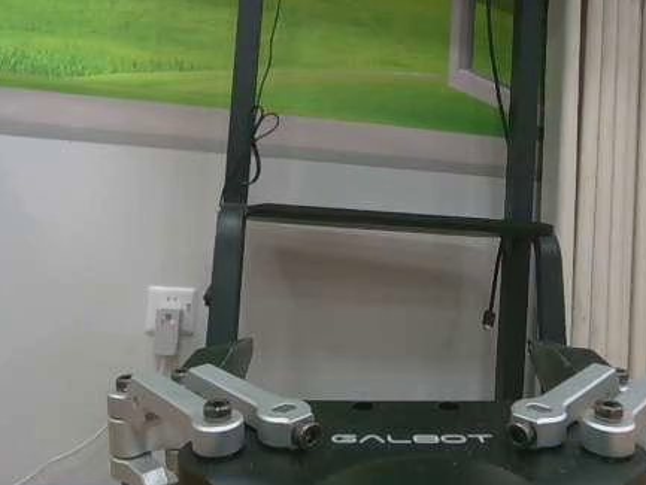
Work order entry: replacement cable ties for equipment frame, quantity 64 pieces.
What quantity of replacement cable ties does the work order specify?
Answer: The work order specifies 64 pieces.
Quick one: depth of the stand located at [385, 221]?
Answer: 863 millimeters
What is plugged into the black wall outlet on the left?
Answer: The wall outlet is white rather than black, and a light-coloured adapter is plugged into it.
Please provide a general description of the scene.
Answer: A dark metal frame with two uprights and a crossbar stands in front of a pale wall, with cables hanging from it. Silver jointed mechanisms on a black base occupy the foreground, while a picture of green grass covers the upper part of the wall. An outlet with a plugged-in adapter is visible on the left, and pale vertical folds or panels are on the right.
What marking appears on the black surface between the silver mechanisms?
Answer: The word "GALBOT" in light lettering
